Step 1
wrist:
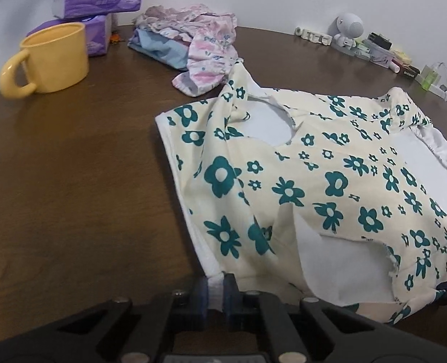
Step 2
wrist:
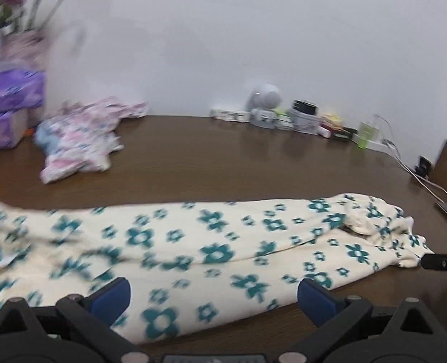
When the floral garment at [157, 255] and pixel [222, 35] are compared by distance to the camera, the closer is the floral garment at [157, 255].
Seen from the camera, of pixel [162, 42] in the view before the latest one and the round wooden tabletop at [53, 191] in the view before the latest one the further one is pixel [162, 42] in the view before the latest one.
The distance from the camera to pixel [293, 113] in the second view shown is 810 mm.
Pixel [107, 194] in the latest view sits 288 mm from the camera.
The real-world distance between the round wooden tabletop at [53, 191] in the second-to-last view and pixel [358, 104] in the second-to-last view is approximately 423 mm.
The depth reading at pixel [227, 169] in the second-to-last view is 194 mm.
